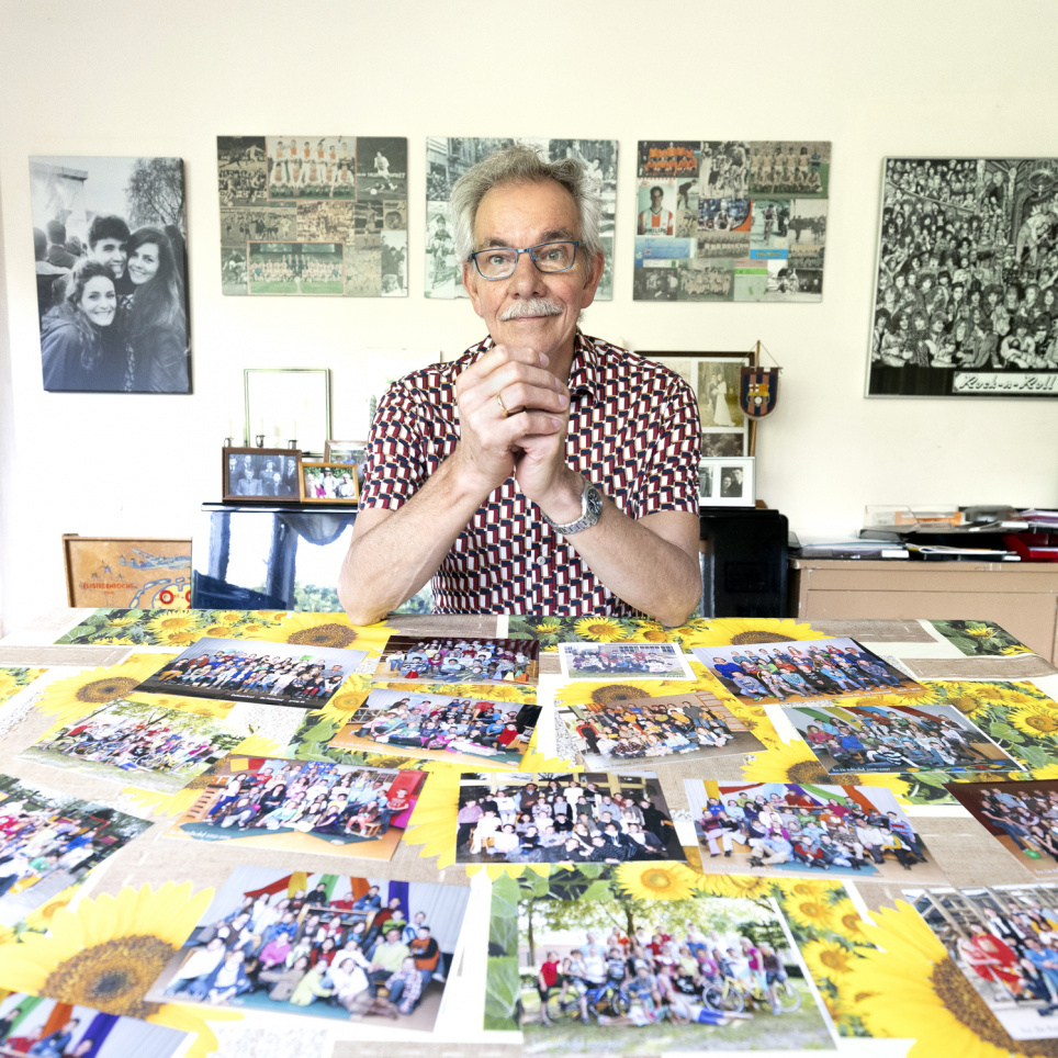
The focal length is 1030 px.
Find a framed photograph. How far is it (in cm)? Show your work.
Location: (109, 268)
Edges: (100, 158), (122, 391)
Apparent size = √((122 - 100)² + (391 - 158)²) = 234 px
Real size ≈ 58.5 cm
Distance from the camera = focal length × real size / apparent size = 1030 × 58.5 / 234 = 257.5 cm
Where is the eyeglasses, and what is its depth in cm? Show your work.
Location: (537, 255)
Edges: (475, 263), (576, 254)
Apparent size = √((576 - 475)² + (263 - 254)²) = 101 px
Real size ≈ 13.9 cm
Distance from the camera = focal length × real size / apparent size = 1030 × 13.9 / 101 = 141.8 cm
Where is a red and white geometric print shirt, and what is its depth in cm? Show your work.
Location: (508, 526)
Edges: (360, 506), (699, 430)
Apparent size = √((699 - 360)² + (506 - 430)²) = 347 px
Real size ≈ 51.8 cm
Distance from the camera = focal length × real size / apparent size = 1030 × 51.8 / 347 = 153.8 cm
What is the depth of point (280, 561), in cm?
217.2
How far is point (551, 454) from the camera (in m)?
1.18
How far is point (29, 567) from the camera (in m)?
2.75
